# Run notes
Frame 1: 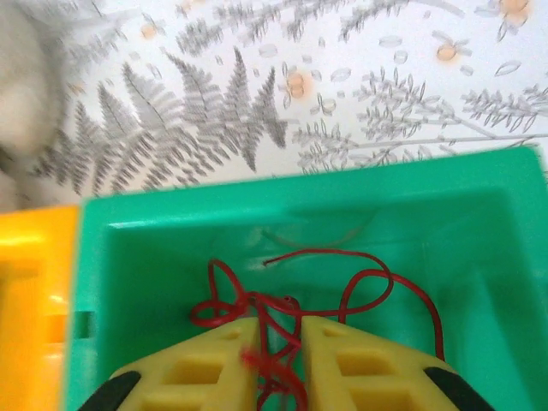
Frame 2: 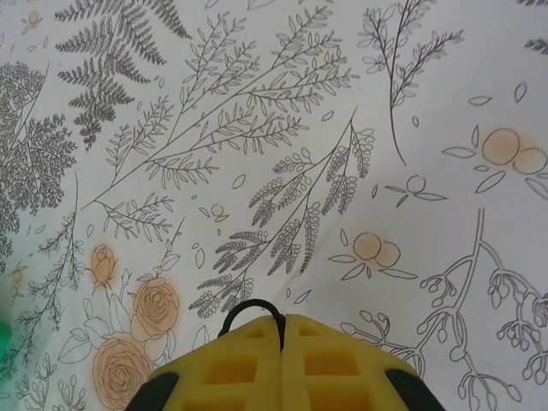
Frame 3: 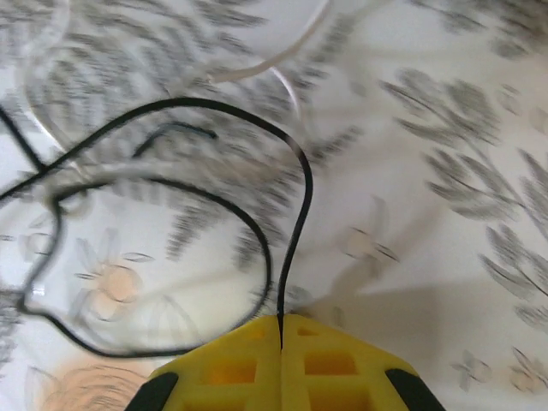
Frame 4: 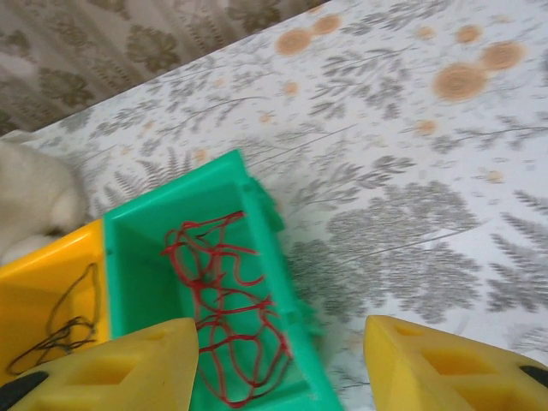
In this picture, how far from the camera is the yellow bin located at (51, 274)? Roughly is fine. 29 centimeters.
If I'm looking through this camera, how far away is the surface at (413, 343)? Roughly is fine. 7 centimeters.
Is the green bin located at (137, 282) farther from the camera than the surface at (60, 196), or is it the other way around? The surface at (60, 196).
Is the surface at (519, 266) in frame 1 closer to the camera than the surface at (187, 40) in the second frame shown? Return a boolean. True
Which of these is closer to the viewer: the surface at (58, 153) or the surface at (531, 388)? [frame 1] The surface at (531, 388).
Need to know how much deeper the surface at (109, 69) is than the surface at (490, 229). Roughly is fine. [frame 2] 7 centimeters.
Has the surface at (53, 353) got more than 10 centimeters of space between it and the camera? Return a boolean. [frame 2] True
